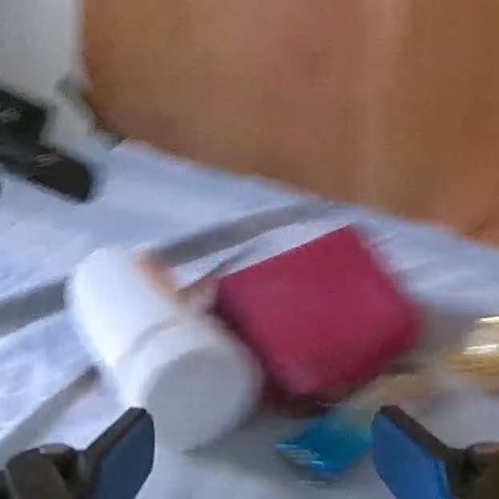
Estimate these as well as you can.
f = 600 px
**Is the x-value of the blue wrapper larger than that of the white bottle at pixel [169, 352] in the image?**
Yes

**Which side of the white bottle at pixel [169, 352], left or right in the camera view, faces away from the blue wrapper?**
Left

